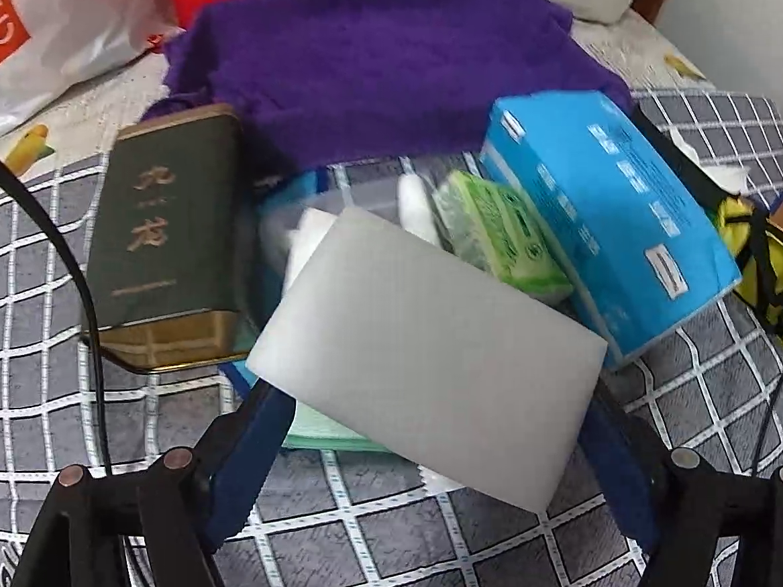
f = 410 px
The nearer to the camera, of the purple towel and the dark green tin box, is the dark green tin box.
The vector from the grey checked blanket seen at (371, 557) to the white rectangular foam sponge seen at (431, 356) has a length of 0.122 m.
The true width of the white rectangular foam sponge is 0.047 m.
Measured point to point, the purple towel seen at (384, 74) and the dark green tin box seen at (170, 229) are 0.213 m apart.
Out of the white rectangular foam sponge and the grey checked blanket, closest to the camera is the white rectangular foam sponge.
